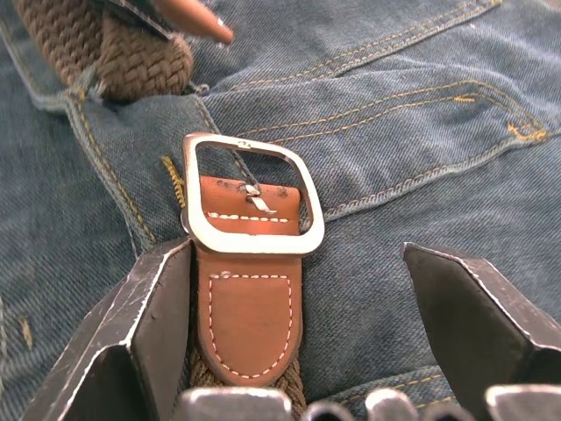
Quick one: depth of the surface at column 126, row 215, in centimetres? The depth is 10.2 centimetres.
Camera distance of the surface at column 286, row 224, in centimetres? 11.3 centimetres.
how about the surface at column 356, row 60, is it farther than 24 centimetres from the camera nope
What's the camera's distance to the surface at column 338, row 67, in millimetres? Depth: 163 millimetres.
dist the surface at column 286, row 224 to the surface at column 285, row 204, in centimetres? My estimate is 0.7 centimetres.
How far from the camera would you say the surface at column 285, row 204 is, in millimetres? The depth is 115 millimetres.
